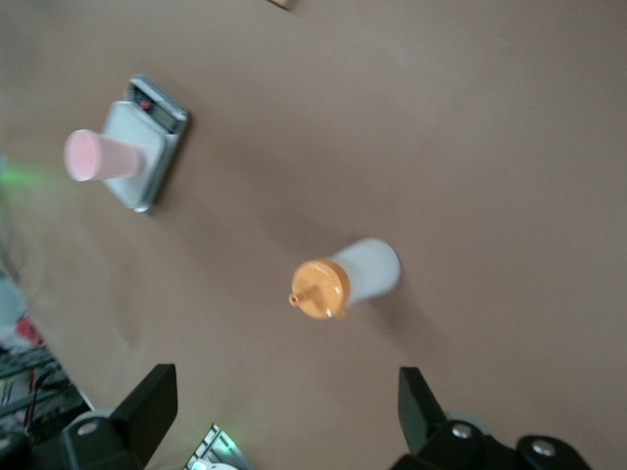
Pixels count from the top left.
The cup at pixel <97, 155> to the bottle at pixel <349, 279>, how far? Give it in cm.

My estimate is 43.4 cm.

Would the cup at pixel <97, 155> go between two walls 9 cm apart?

Yes

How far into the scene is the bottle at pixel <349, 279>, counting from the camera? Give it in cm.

I'd estimate 35.9 cm.

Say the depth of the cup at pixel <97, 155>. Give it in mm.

About 553 mm.

